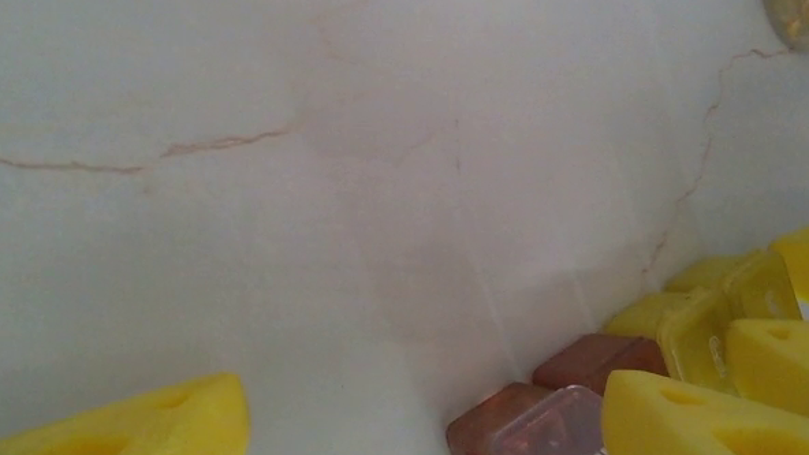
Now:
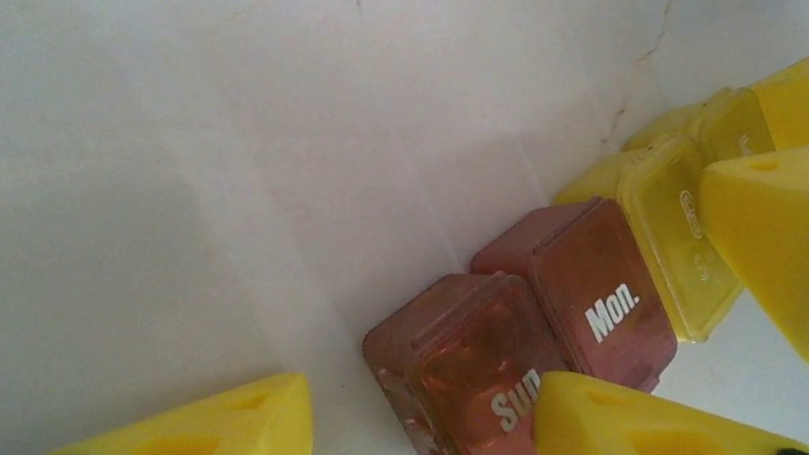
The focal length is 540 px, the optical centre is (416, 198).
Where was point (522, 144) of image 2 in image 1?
[577, 275]
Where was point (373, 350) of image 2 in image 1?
[456, 438]
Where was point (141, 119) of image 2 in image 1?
[303, 261]
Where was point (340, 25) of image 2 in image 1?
[444, 185]
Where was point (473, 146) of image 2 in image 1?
[538, 278]
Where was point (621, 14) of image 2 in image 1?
[664, 163]
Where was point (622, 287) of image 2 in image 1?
hidden
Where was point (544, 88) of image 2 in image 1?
[597, 228]
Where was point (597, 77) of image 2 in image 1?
[642, 217]
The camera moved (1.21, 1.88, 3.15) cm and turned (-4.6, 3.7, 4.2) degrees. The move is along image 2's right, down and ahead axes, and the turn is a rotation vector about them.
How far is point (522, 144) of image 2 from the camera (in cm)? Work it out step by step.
Same point in image 1: (577, 275)
Lens distortion: small
Without the rotation = (577, 275) rotated by (4.6, -3.7, -4.2) degrees = (542, 220)
Disparity in y = 220 − 144 = 76 px
Pixels from centre = 220 − 198 = 22 px
Depth = (focal length × move down − pixels from centre × move ahead) / disparity = (540 × 1.88 − 22 × 3.15) / 76 = (1015.2 − 69.3) / 76 = 945.9 / 76 = 12.4 cm
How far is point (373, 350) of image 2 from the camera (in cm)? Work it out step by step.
Same point in image 1: (456, 438)
Lens distortion: small
Without the rotation = (456, 438) rotated by (4.6, -3.7, -4.2) degrees = (436, 385)
Disparity in x = 436 − 373 = 63 px
Pixels from centre = 436 − 416 = 20 px
Depth = (focal length × move right − pixels from centre × move ahead) / disparity = (540 × 1.21 − 20 × 3.15) / 63 = (653.4 − 63) / 63 = 590.4 / 63 = 9.4 cm
